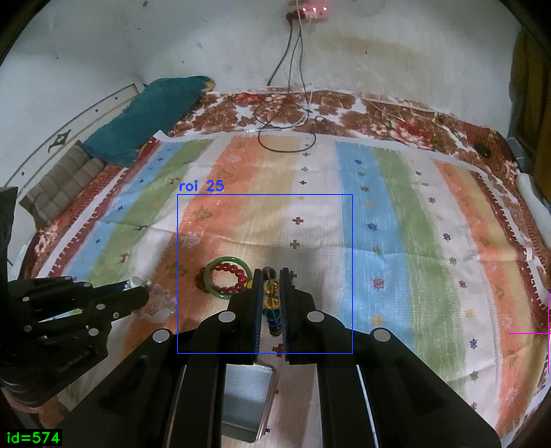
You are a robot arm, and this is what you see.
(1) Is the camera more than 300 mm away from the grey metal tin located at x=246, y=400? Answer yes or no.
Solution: no
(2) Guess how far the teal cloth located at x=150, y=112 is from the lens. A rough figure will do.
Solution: Close to 667 mm.
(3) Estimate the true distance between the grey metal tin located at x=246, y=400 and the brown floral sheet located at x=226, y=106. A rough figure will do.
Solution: About 945 mm.
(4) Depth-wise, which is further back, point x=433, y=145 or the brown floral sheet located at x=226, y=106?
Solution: That's the brown floral sheet located at x=226, y=106.
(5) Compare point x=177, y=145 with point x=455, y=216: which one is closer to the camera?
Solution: I'd say point x=455, y=216.
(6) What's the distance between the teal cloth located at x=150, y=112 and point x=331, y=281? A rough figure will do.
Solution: It's about 874 mm.
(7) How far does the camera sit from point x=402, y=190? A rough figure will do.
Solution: Maybe 438 mm.
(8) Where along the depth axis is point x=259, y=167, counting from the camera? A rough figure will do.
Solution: It's 508 mm away.
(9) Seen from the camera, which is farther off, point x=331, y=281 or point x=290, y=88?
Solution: Point x=290, y=88.
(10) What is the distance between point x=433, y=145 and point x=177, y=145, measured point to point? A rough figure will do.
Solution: About 928 mm apart.
